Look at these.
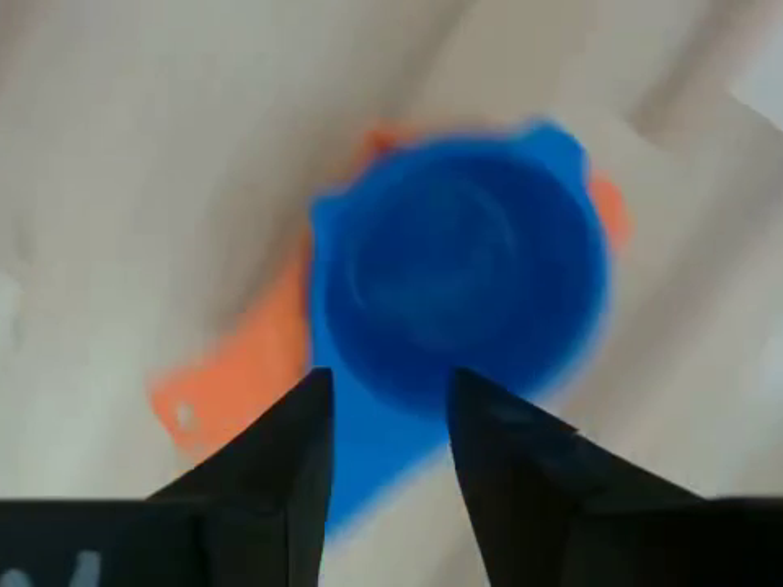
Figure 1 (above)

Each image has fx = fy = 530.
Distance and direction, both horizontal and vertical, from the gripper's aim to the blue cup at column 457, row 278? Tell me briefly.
Adjust 2.4 cm right and 0.3 cm up.
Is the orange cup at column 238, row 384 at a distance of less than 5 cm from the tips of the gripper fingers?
No
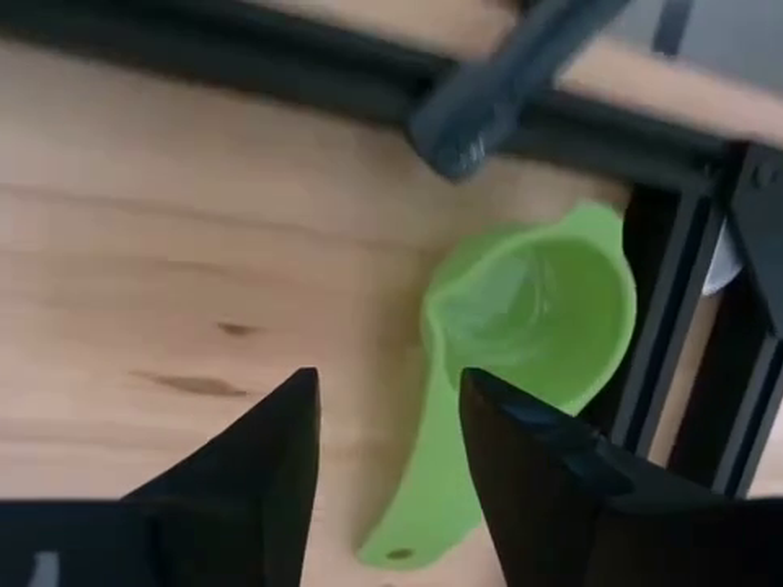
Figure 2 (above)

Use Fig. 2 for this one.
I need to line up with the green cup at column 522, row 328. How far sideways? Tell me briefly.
Best guess: 5.0 cm right.
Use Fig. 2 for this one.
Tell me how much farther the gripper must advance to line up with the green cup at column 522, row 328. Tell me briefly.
Estimated 7.0 cm.
